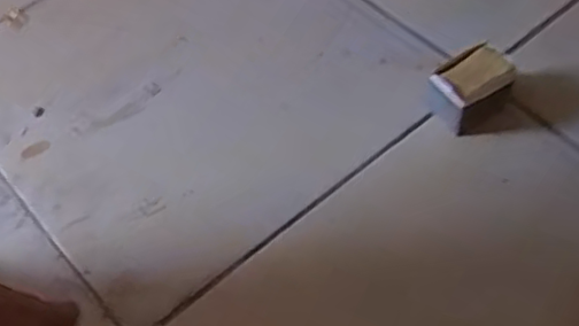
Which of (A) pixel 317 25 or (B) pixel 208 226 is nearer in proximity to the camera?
(B) pixel 208 226

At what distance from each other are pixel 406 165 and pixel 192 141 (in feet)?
0.64

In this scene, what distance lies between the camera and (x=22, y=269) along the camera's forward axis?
594 mm

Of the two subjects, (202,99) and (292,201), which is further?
(202,99)

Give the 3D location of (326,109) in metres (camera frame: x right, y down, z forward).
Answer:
(0.035, -0.051, 0.680)

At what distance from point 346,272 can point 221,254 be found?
10.5cm

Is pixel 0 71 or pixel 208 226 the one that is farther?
pixel 0 71

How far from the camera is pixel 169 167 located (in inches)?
25.42

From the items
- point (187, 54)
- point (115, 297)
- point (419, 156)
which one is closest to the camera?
point (115, 297)

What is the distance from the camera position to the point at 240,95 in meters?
0.70

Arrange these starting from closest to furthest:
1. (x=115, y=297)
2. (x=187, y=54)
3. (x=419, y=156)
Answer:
(x=115, y=297)
(x=419, y=156)
(x=187, y=54)

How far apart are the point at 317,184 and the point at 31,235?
0.820ft

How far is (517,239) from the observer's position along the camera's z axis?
59.5 cm

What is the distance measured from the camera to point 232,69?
0.72m

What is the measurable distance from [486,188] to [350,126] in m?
0.13

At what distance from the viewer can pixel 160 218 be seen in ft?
2.03

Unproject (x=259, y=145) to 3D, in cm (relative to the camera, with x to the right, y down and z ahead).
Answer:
(-2.8, -1.6, 65.9)

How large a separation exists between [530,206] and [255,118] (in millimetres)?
257

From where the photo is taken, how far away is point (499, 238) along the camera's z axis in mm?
597

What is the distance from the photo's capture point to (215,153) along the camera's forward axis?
653mm

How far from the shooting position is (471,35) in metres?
0.73

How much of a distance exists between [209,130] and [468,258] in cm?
25.8

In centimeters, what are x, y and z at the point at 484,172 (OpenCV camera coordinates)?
(17.0, 0.9, 62.8)
